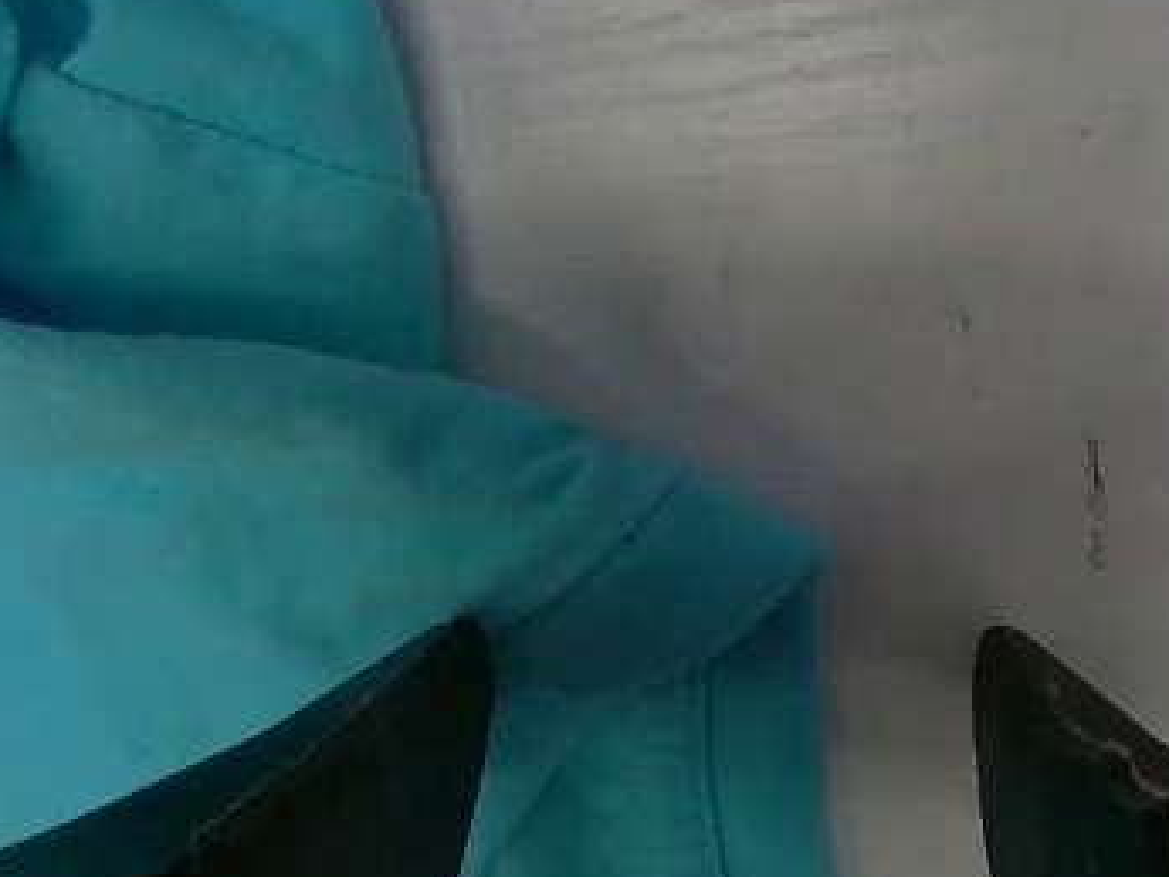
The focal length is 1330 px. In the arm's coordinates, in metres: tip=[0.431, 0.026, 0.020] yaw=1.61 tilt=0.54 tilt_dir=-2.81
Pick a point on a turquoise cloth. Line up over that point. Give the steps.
Turquoise cloth: at (93, 452)
Spot straight below the gripper: (728, 660)
Error right in the picture ~ -0.060 m
Error up in the picture ~ 0.028 m
Picture right, in the arm's axes = (cos(yaw), sin(yaw)) = (cos(1.61), sin(1.61)) = (-0.039, 0.999)
Picture up, in the arm's axes = (-sin(yaw), cos(yaw)) = (-0.999, -0.039)
Move = error right * picture right + error up * picture up = -0.060 * (-0.039, 0.999) + 0.028 * (-0.999, -0.039) = (-0.026, -0.061) m
Goal = tip + move = (0.431, 0.026) + (-0.026, -0.061) = (0.405, -0.035) m
Distance to move = sqrt((-0.026)**2 + (-0.061)**2) = 0.066 m
Lined up before the move (within 0.02 m)? 0.066 >= 0.02, so no
